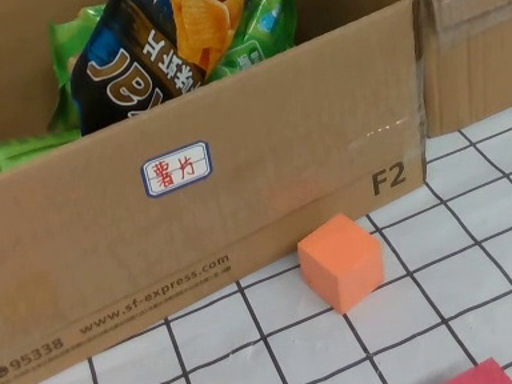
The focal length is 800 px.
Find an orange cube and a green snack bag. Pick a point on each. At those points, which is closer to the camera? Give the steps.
Orange cube: at (339, 255), depth ≈ 47.0 cm
Green snack bag: at (264, 32), depth ≈ 53.6 cm
Comparison: 47.0 < 53.6
Closer to the camera: orange cube
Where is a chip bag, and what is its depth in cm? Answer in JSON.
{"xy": [172, 12], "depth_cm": 45.8}
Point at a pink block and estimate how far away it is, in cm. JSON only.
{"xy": [490, 378], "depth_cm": 39.3}
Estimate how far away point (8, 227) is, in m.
0.41
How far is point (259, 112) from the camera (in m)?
0.44
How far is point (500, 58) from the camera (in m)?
0.56
